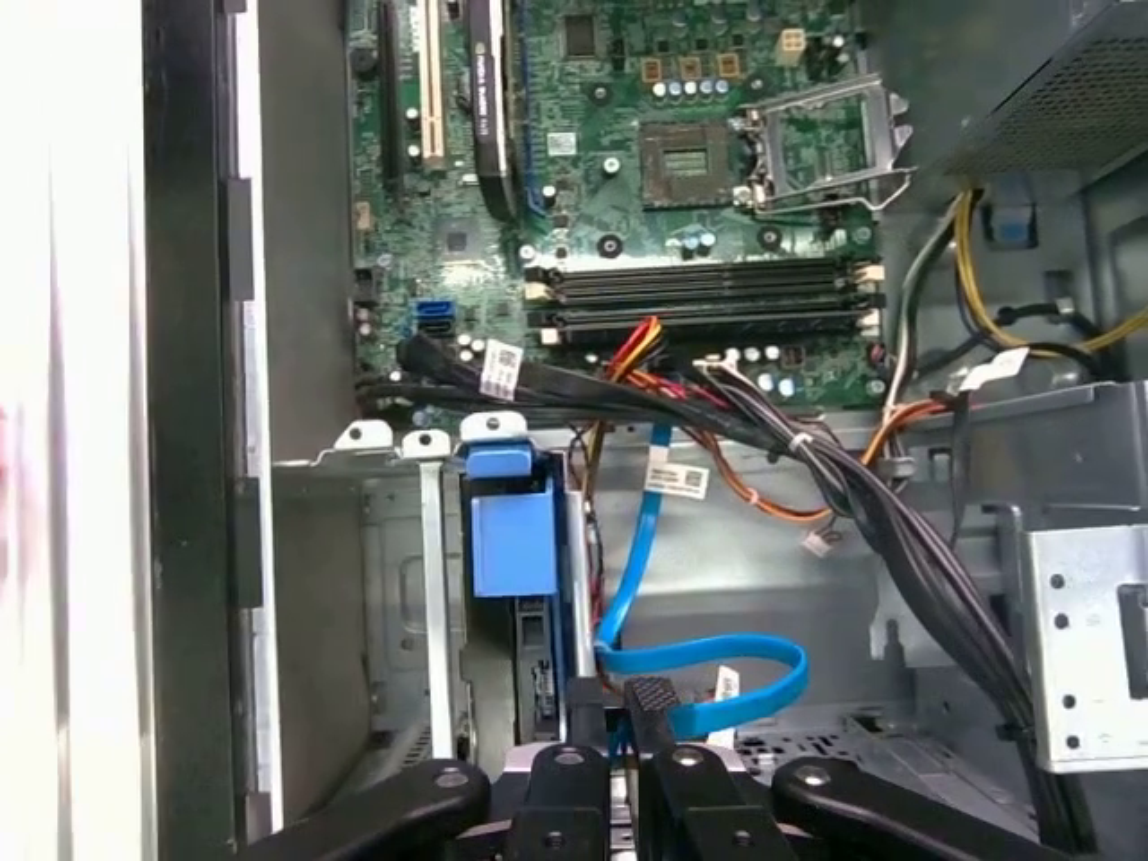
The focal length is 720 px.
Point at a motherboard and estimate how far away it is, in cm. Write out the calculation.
Pixel: (576, 169)
Opposite edges: (354, 203), (883, 203)
Span in pixels = 883 - 354 = 529 px
True span ≈ 24.5 cm
Depth = focal length × true span / span in pixels = 720 × 24.5 / 529 = 33.3 cm
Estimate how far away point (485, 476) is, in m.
0.186
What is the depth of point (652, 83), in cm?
33.4
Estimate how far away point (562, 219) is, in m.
0.332
